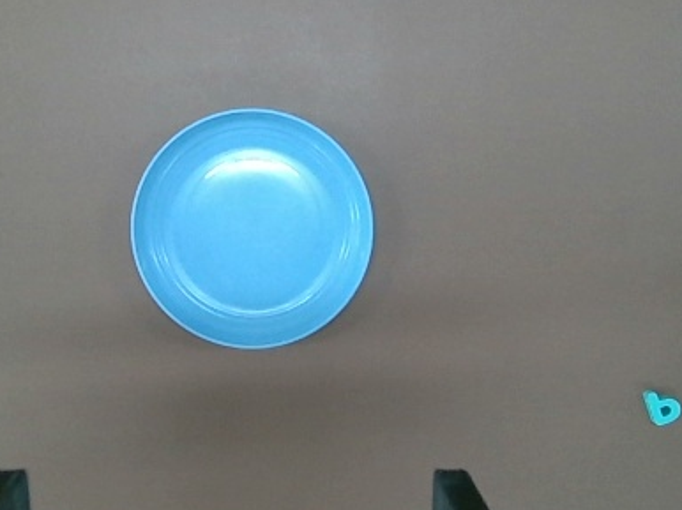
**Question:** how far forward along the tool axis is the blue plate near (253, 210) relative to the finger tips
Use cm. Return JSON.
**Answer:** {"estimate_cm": 41.4}

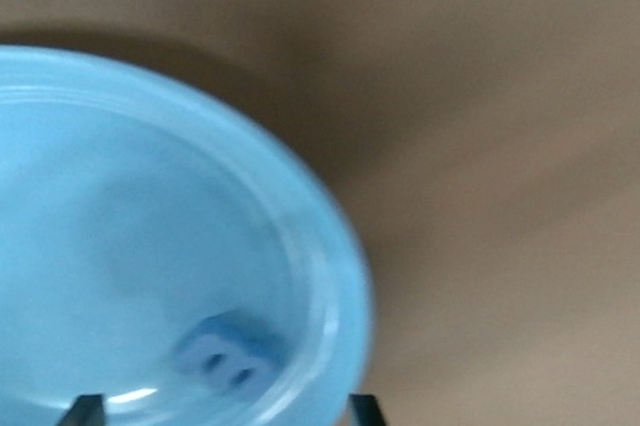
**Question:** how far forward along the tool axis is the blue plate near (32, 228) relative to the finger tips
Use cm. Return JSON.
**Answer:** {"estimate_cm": 1.4}

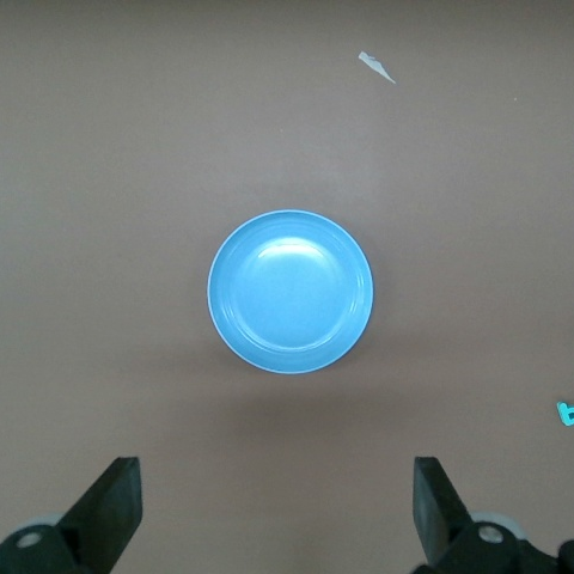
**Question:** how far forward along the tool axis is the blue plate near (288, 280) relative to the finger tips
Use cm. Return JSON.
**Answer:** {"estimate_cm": 41.0}

